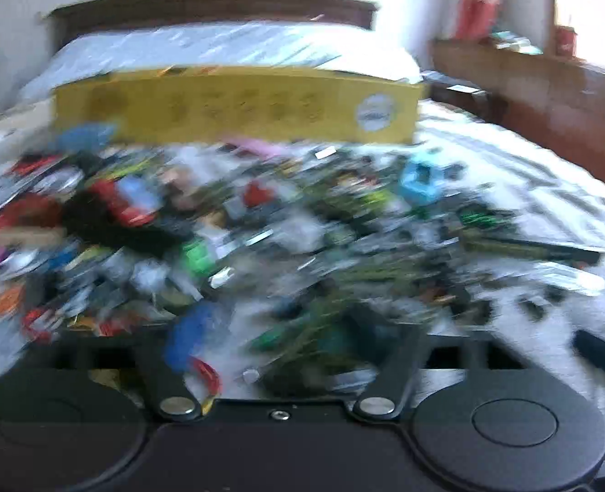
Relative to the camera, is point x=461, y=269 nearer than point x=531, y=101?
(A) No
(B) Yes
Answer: B
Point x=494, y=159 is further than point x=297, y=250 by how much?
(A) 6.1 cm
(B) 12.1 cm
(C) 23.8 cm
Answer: C
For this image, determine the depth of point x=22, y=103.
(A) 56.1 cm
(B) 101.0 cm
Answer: B
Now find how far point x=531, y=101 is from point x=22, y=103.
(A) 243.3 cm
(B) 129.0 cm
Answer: A
